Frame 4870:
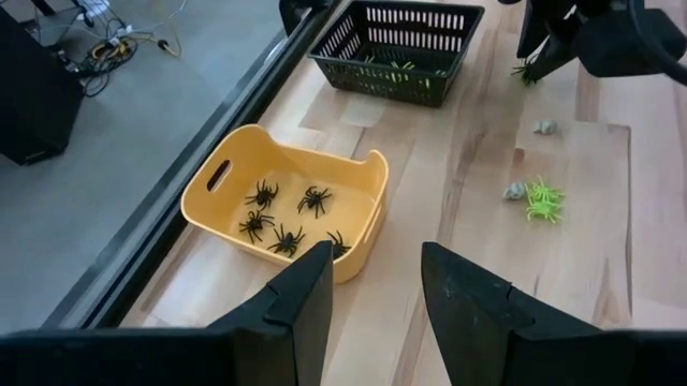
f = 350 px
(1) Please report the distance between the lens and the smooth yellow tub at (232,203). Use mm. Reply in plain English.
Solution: The distance between the lens and the smooth yellow tub at (232,203) is 320 mm.
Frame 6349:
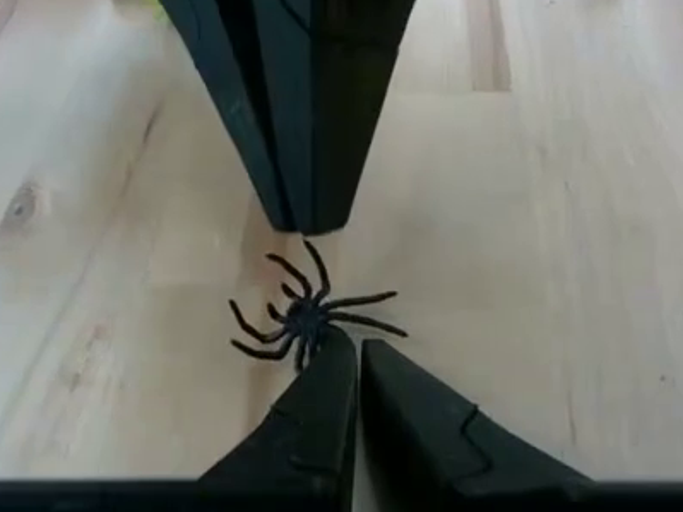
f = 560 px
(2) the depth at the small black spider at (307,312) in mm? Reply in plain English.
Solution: From the viewpoint of this photo, the small black spider at (307,312) is 117 mm away.
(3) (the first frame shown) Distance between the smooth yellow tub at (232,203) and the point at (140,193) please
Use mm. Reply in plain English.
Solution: A straight line from the smooth yellow tub at (232,203) to the point at (140,193) would be 1515 mm long.
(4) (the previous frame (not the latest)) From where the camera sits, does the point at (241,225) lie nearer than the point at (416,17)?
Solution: yes
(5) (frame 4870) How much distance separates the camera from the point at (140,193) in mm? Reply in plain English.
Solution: Relative to the camera, the point at (140,193) sits at a depth of 1583 mm.
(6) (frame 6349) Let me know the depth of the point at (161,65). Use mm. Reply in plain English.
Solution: The z-distance from the camera to the point at (161,65) is 164 mm.
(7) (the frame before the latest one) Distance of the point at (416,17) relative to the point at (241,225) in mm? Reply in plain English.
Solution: Measured point to point, the point at (241,225) and the point at (416,17) are 292 mm apart.
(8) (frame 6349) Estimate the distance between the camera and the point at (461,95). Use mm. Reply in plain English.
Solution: Along the camera's viewing axis, the point at (461,95) is 151 mm out.
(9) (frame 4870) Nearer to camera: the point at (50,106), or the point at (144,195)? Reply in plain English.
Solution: Between the point at (50,106) and the point at (144,195), the one more in the foreground is the point at (144,195).
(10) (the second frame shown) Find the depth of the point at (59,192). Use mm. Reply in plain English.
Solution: Measured from the camera, the point at (59,192) is 139 mm away.
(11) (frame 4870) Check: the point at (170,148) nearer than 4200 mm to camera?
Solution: yes
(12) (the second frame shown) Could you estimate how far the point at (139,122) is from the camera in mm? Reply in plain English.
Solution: The camera sees the point at (139,122) at a depth of 151 mm.
